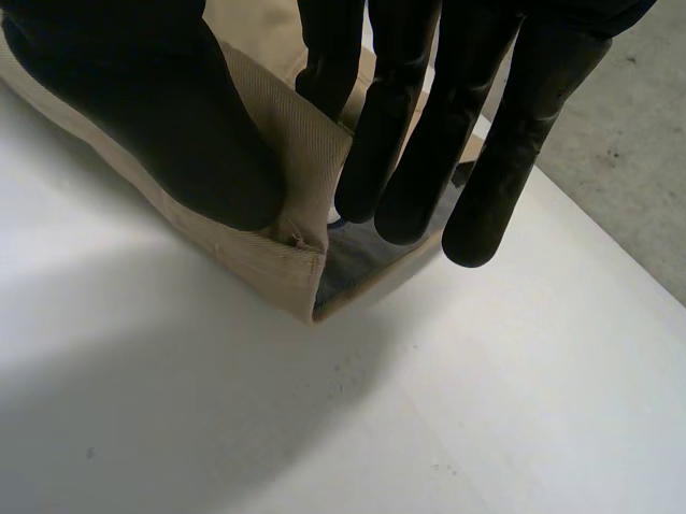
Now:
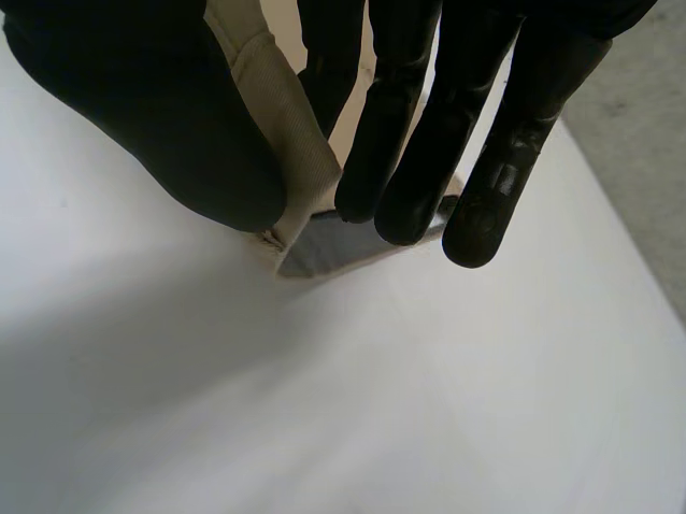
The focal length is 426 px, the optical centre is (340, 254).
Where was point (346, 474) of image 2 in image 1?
out of view
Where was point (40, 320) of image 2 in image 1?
out of view
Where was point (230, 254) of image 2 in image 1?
[41, 441]
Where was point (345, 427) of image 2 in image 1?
out of view
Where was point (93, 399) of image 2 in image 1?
out of view
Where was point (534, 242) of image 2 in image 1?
[599, 319]
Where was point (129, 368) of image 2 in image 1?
out of view
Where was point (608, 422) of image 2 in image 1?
out of view
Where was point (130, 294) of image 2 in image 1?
out of view
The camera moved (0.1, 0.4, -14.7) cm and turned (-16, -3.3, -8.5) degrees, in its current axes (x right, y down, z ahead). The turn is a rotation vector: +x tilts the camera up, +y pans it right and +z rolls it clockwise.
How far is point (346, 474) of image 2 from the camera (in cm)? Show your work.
Same point in image 1: out of view, so can't triangulate
Estimated depth ≈ 23.3 cm
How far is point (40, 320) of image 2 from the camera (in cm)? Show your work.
Same point in image 1: out of view, so can't triangulate
Estimated depth ≈ 18.7 cm
